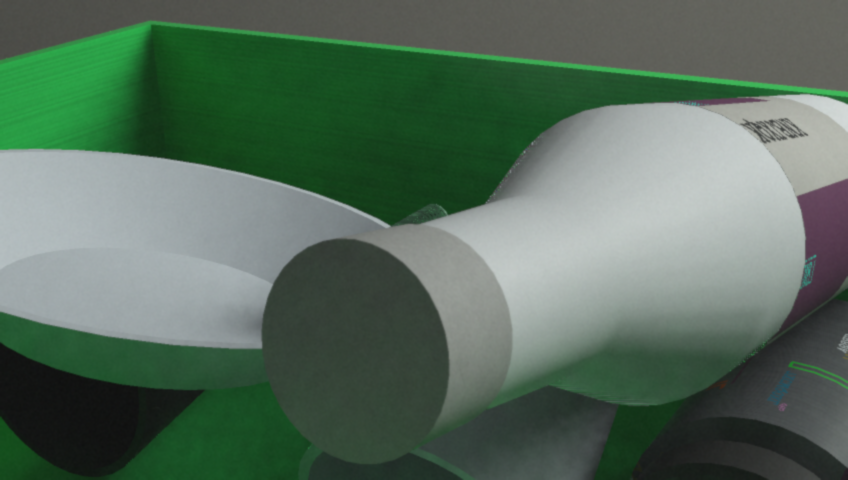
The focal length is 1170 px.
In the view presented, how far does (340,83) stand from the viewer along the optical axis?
17.87 inches

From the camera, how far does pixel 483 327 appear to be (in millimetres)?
152

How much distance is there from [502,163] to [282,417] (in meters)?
0.122

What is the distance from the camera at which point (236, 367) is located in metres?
0.267

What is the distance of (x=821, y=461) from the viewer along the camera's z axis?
0.886ft

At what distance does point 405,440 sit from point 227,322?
0.174m

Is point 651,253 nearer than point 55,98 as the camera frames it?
Yes

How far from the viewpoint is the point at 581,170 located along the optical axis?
0.663 ft

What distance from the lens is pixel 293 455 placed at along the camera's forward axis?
39.4 cm

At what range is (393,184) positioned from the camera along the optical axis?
45.7cm

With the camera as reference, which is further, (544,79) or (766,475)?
(544,79)

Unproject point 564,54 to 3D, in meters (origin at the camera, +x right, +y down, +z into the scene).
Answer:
(0.372, -0.491, 3.083)

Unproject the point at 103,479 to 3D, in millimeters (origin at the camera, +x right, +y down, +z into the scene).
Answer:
(-106, 79, 384)

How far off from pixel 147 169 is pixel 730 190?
0.729 feet

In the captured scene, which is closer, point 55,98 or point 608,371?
point 608,371

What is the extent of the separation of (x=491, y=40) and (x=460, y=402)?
3.052 meters

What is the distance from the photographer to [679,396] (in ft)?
0.739
